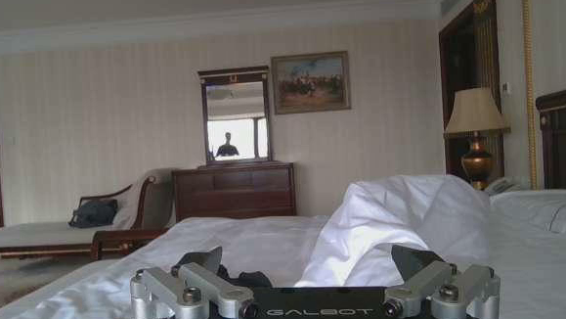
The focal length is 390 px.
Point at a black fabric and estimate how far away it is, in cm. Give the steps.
Location: (97, 213)
Opposite edges: (73, 214), (116, 212)
Size in the image = √((116 − 73)² + (214 − 212)²) = 43 px
Real size ≈ 40.5 cm
Depth = focal length × real size / size in the image = 390 × 40.5 / 43 = 367.3 cm
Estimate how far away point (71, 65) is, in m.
4.137
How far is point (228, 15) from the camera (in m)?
4.028
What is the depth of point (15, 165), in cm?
420.0
